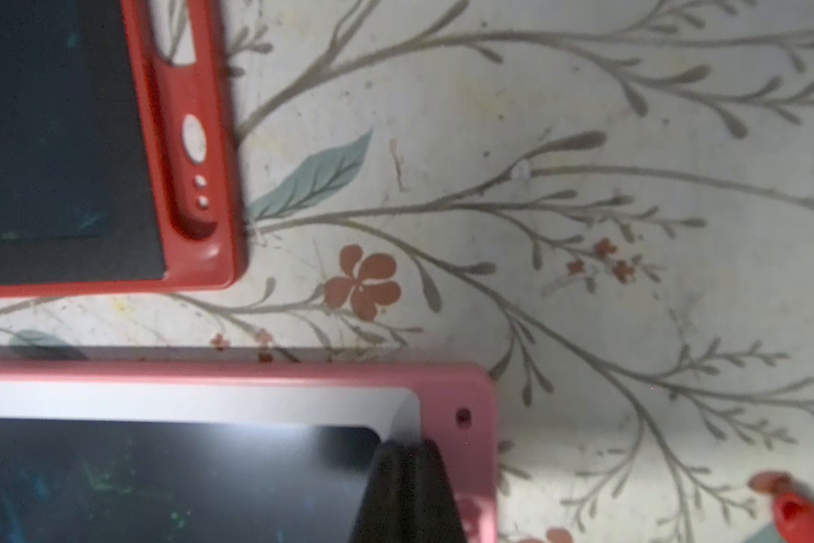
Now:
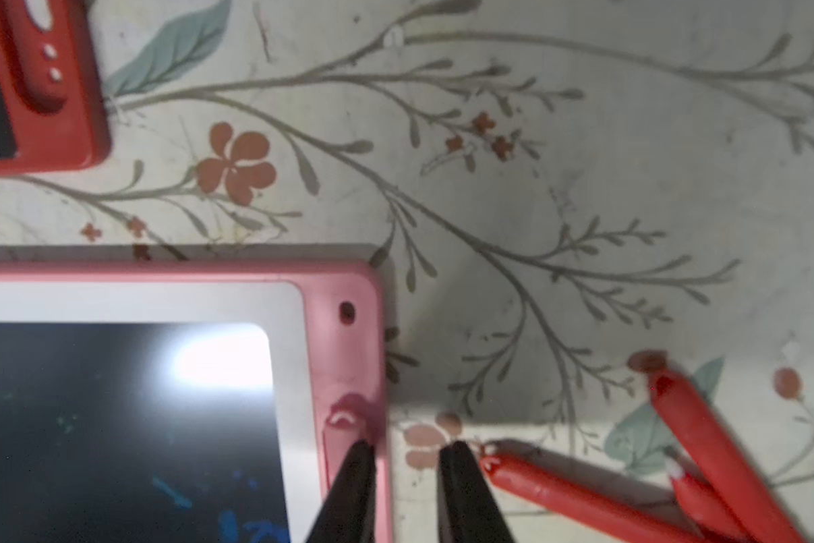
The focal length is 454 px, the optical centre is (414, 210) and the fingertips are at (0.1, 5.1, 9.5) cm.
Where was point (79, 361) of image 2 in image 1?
[196, 459]
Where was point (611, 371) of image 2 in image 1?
[731, 491]
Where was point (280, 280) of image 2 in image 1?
[398, 386]
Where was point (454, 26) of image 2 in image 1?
[579, 160]
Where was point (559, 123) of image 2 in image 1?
[680, 249]
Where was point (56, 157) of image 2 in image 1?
[201, 277]
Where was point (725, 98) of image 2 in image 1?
out of view
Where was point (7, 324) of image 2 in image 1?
[133, 424]
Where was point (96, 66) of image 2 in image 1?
[241, 193]
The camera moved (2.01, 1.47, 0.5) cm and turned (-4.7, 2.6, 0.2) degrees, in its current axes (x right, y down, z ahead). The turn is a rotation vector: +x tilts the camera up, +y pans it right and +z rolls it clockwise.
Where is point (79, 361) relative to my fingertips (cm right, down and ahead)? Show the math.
Match in image 1: (196, 459)
Lens distortion: small
Corrected for the turn = (196, 459) rotated by (4.7, -2.6, -0.2) degrees = (180, 418)
Shift in x = 180 − 79 = 101 px
Pixels from centre = 180 − 414 = -234 px
Depth = (focal length × move right − pixels from centre × move ahead) / shift = (454 × 2.01 − (-234) × 0.5) / 101 = (912.54 − (-117)) / 101 = 1029.54 / 101 = 10.2 cm
Right of the camera ≈ -7.5 cm
Down from the camera ≈ 3.2 cm
From the fingertips = (right, down, depth) − fingertips = (-7.5, 3.2, 10.2) − (0.1, 5.1, 9.5) = (-7.6, -1.9, 0.7) cm
Between the fingers? no
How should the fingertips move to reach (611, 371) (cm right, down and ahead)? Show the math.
Match in image 1: (731, 491)
Lens distortion: small
Corrected for the turn = (731, 491) rotated by (4.7, -2.6, -0.2) degrees = (689, 434)
Shift in x = 689 − 611 = 78 px
Pixels from centre = 689 − 414 = 275 px
Depth = (focal length × move right − pixels from centre × move ahead) / shift = (454 × 2.01 − 275 × 0.5) / 78 = (912.54 − 137.5) / 78 = 775.04 / 78 = 9.9 cm
Right of the camera ≈ 4.3 cm
Down from the camera ≈ 3.3 cm
From the fingertips = (right, down, depth) − fingertips = (4.3, 3.3, 9.9) − (0.1, 5.1, 9.5) = (4.2, -1.8, 0.4) cm
Between the fingers? maybe
